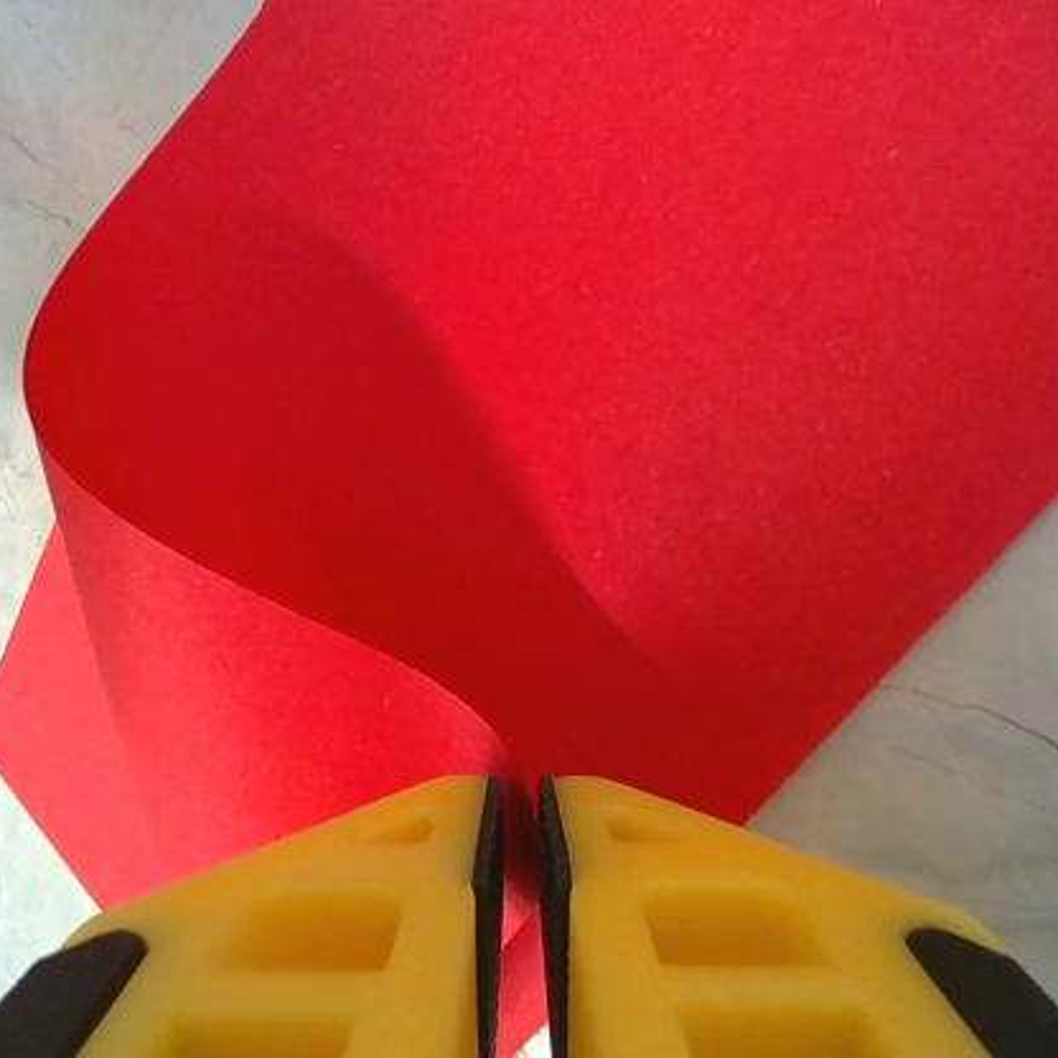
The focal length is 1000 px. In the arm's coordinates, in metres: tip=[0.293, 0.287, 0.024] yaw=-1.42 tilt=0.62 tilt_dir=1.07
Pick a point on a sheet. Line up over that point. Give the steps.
Sheet: pixel (771, 296)
Where the gripper would land: (577, 779)
Gap right in the picture ≈ 0.020 m
Gap up in the picture ≈ 0.049 m
Picture right, in the arm's axes = (cos(yaw), sin(yaw)) = (cos(-1.42), sin(-1.42)) = (0.150, -0.989)
Picture up, in the arm's axes = (-sin(yaw), cos(yaw)) = (0.989, 0.150)
Move = gap right × picture right + gap up × picture up = 0.020 × (0.150, -0.989) + 0.049 × (0.989, 0.150) = (0.051, -0.012) m
New position = tip + move = (0.293, 0.287) + (0.051, -0.012) = (0.344, 0.275) m
Distance to move = √(0.051² + (-0.012)²) = 0.052 m
Already lined up (within 0.02 m)? 0.052 ≥ 0.02, so no
